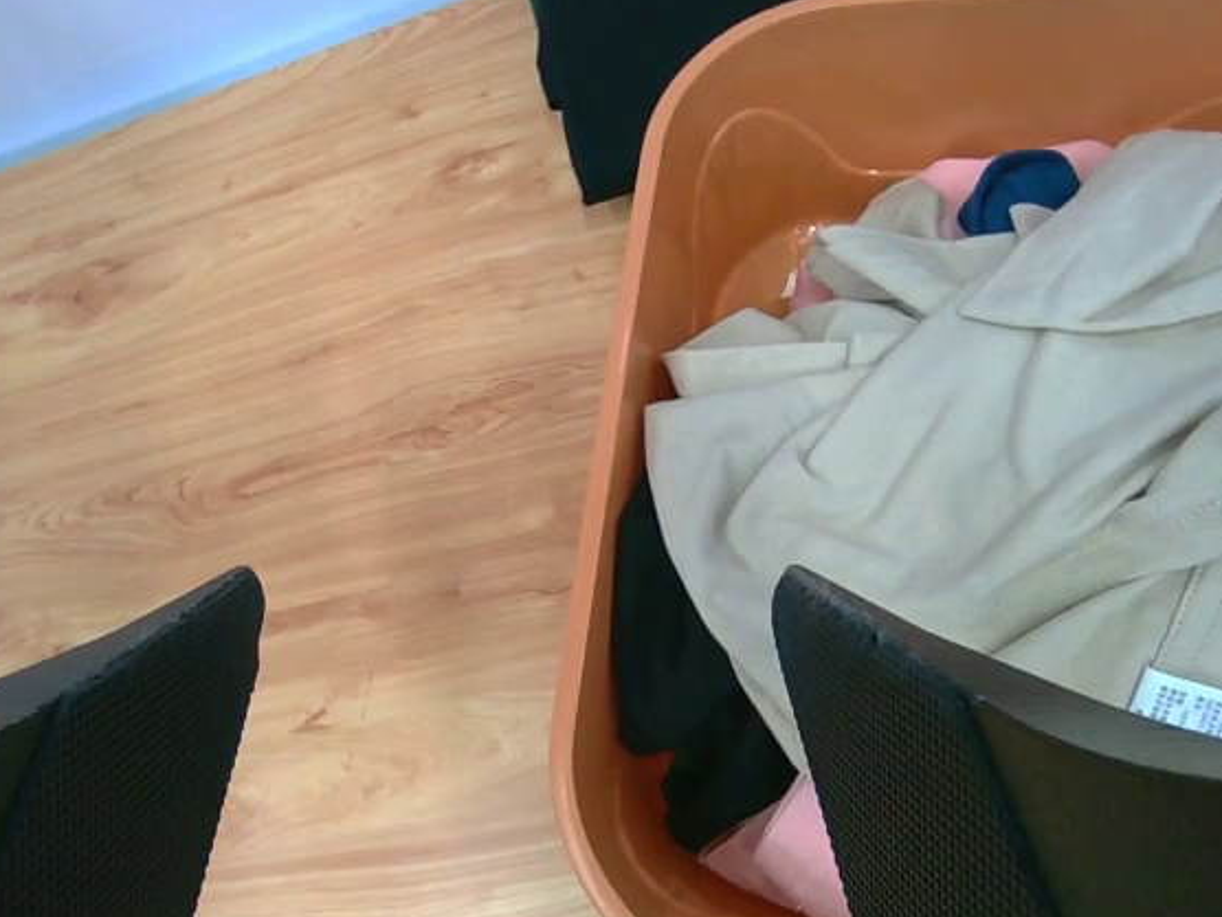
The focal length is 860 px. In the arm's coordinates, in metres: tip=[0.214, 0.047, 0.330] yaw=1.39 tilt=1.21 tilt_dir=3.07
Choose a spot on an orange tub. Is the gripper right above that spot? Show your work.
Orange tub: at (601, 682)
Going straight down, the gripper lands at: (652, 689)
Gap right in the image ~ -0.017 m
Gap up in the image ~ 0.002 m
Image right, in the arm's axes = (cos(yaw), sin(yaw)) = (cos(1.39), sin(1.39)) = (0.180, 0.984)
Image up, in the arm's axes = (-sin(yaw), cos(yaw)) = (-0.984, 0.180)
Move = gap right * image right + gap up * image up = -0.017 * (0.180, 0.984) + 0.002 * (-0.984, 0.180) = (-0.005, -0.016) m
Goal = tip + move = (0.214, 0.047) + (-0.005, -0.016) = (0.209, 0.031) m
Distance to move = sqrt((-0.005)**2 + (-0.016)**2) = 0.017 m
Lined up (within 0.02 m)? 0.017 < 0.02, so yes
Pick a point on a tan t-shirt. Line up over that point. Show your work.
Tan t-shirt: at (950, 462)
Going straight down, the gripper lands at: (652, 689)
Gap right in the image ~ 0.108 m
Gap up in the image ~ 0.071 m
Image right, in the arm's axes = (cos(yaw), sin(yaw)) = (cos(1.39), sin(1.39)) = (0.180, 0.984)
Image up, in the arm's axes = (-sin(yaw), cos(yaw)) = (-0.984, 0.180)
Move = gap right * image right + gap up * image up = 0.108 * (0.180, 0.984) + 0.071 * (-0.984, 0.180) = (-0.050, 0.119) m
Goal = tip + move = (0.214, 0.047) + (-0.050, 0.119) = (0.164, 0.166) m
Distance to move = sqrt((-0.050)**2 + 0.119**2) = 0.129 m
Lined up already (within 0.02 m)? 0.129 >= 0.02, so no
